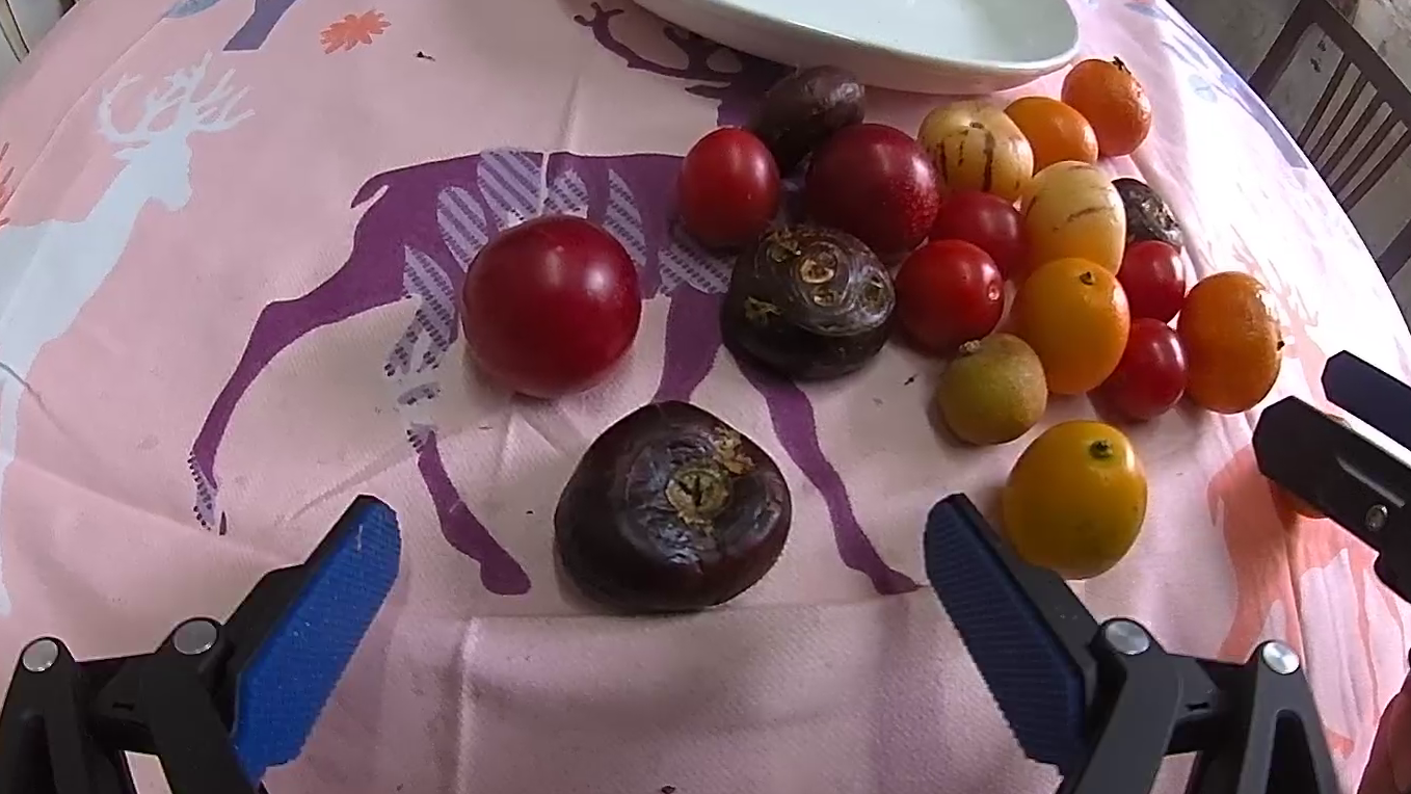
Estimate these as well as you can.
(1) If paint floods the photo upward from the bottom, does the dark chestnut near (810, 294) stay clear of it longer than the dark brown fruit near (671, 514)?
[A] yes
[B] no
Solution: [A] yes
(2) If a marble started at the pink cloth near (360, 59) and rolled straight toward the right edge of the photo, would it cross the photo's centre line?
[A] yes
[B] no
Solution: [A] yes
